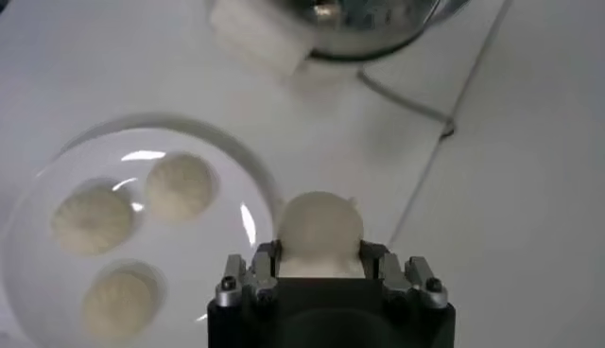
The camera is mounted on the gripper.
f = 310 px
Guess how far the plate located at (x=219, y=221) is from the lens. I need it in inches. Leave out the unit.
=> 18
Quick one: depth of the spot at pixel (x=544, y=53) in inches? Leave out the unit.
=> 25
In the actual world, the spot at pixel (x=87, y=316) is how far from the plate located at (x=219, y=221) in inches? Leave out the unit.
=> 8
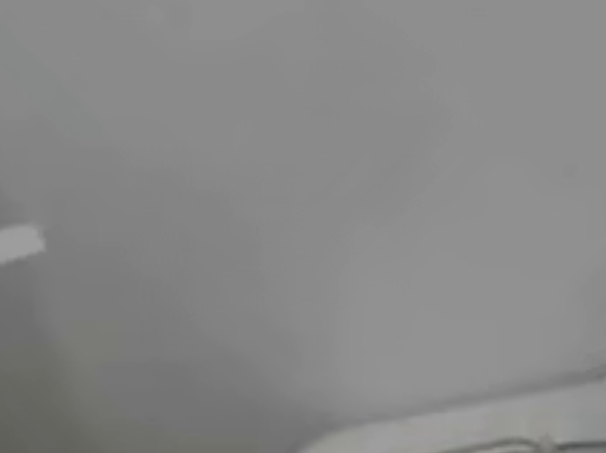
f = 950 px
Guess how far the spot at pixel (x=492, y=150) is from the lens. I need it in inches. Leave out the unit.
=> 28
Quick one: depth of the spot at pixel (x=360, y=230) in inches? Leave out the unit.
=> 29
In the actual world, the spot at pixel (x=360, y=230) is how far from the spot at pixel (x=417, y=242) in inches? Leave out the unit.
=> 2
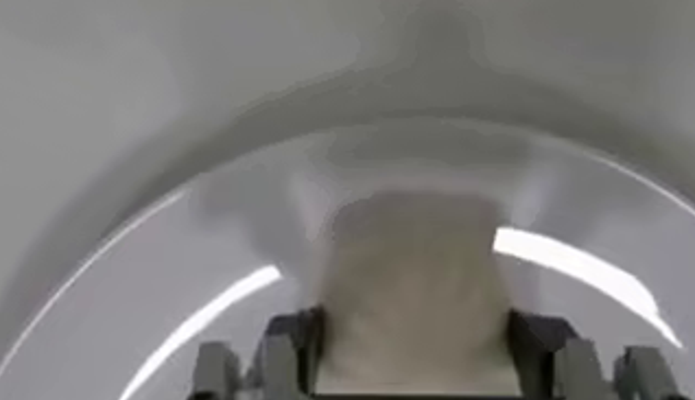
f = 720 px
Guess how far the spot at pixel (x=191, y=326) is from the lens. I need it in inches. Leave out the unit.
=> 10
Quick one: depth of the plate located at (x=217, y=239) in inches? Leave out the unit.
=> 10
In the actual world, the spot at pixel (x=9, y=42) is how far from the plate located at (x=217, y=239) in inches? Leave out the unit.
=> 4
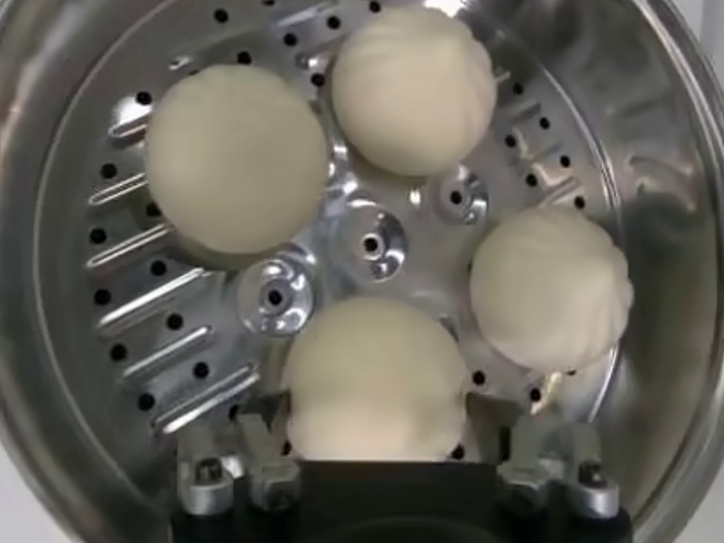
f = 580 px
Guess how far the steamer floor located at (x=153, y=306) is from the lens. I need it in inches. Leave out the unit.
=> 9
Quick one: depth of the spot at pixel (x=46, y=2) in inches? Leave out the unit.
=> 7
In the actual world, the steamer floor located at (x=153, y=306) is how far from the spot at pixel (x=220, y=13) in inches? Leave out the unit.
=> 6
